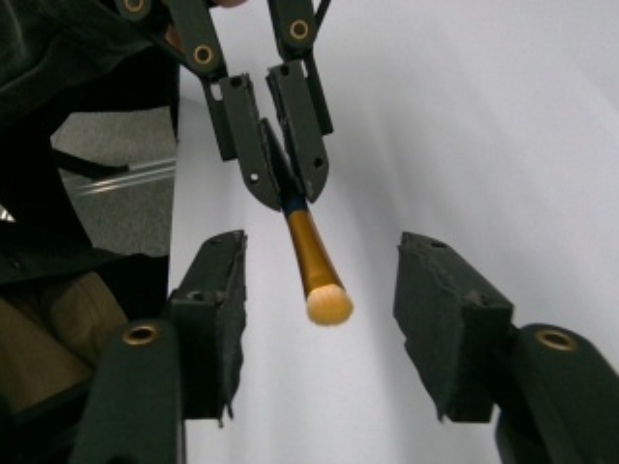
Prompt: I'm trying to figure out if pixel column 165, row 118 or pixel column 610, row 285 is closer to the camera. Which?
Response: Pixel column 610, row 285.

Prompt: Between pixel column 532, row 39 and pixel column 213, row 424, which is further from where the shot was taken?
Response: Pixel column 532, row 39.

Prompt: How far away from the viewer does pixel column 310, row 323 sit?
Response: ~22.2 cm.

